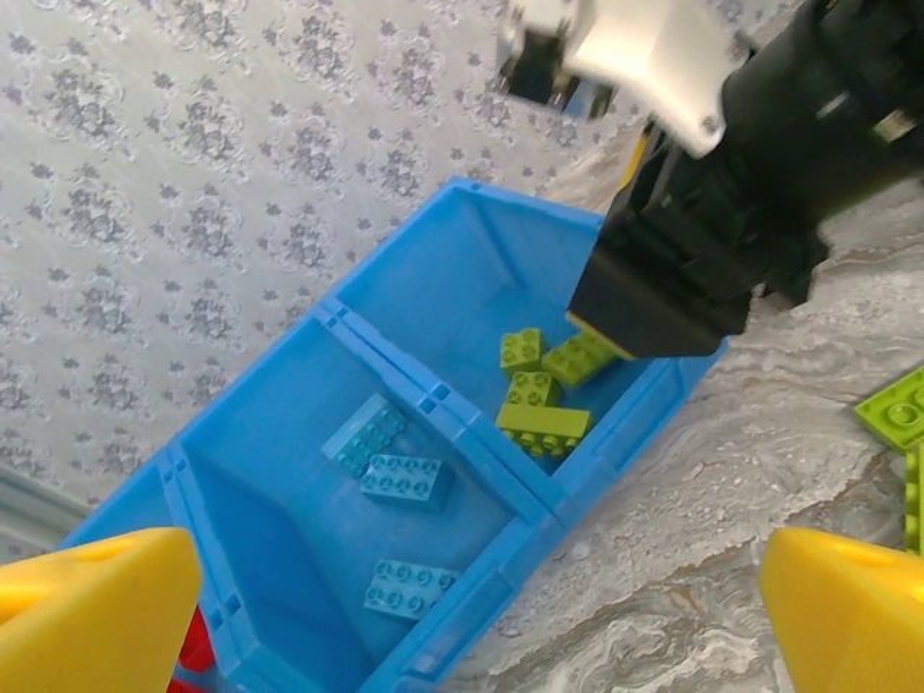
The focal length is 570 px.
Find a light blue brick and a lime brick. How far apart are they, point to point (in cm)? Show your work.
Light blue brick: pixel (377, 422), depth ≈ 44.8 cm
Lime brick: pixel (553, 432), depth ≈ 35.9 cm
Difference across the image ≈ 12.6 cm
Depth difference = 44.8 - 35.9 = 8.9 cm
Total distance = √(difference across the image² + depth difference²) = √(12.6² + 8.9²) = 15.4 cm
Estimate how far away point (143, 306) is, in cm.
51.6
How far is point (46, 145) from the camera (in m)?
0.428
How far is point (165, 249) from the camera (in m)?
0.499
